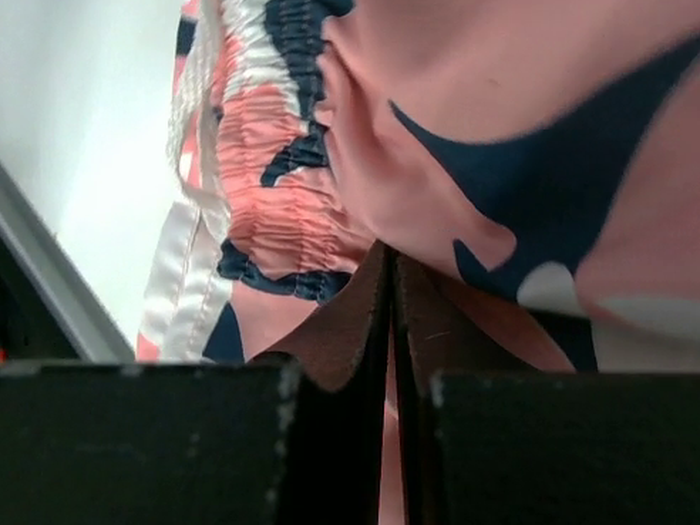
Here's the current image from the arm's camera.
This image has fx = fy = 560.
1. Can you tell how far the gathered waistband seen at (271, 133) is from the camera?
6.4 in
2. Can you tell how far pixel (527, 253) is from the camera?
4.9 in
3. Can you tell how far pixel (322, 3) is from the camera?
5.7 in
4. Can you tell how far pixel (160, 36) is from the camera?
8.1 in
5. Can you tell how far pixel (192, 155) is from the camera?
7.7 in
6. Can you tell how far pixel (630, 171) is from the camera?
4.4 in
